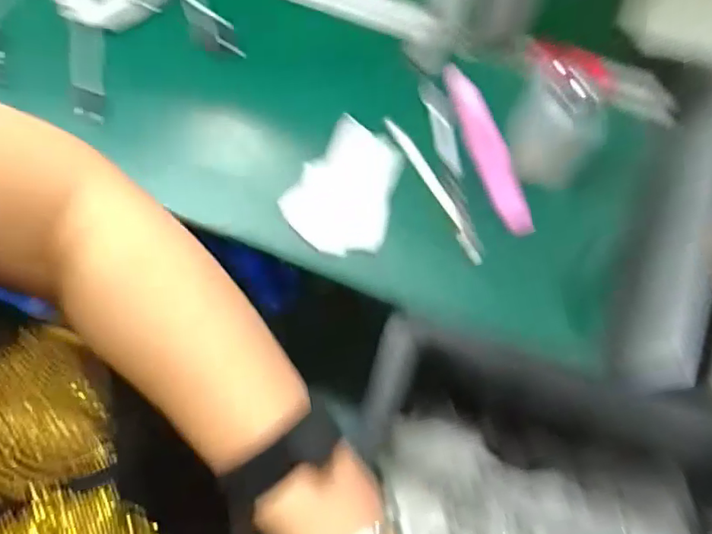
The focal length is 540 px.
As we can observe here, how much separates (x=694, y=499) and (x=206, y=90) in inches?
26.77

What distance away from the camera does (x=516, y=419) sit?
0.534 meters

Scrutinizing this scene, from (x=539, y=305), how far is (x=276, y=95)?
1.288 ft

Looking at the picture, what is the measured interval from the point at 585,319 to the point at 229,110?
0.474 m

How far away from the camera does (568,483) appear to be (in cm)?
53.4

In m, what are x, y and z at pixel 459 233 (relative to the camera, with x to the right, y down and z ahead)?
(0.103, -0.033, 0.532)

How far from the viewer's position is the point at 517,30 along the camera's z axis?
1.941 feet

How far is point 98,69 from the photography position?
0.630 metres

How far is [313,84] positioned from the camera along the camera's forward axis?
646 mm

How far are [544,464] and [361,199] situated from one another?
32.2 cm

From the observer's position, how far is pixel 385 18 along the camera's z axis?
62.5 centimetres

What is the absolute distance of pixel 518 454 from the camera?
0.546 metres

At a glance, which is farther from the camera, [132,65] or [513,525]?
[132,65]

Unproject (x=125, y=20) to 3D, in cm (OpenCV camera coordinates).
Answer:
(-26.5, -28.4, 61.7)

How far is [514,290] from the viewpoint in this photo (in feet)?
1.719

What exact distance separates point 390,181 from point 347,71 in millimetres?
183

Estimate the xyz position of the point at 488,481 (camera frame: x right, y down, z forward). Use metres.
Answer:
(0.126, 0.204, 0.509)

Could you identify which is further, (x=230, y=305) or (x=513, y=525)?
(x=513, y=525)

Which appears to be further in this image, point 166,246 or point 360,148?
point 360,148

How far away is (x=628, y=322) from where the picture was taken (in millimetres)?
503

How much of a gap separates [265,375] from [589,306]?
368 mm

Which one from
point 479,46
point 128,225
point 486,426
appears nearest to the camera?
point 128,225

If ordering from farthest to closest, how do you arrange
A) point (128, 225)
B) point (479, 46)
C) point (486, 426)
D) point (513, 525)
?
point (479, 46) > point (486, 426) > point (513, 525) > point (128, 225)
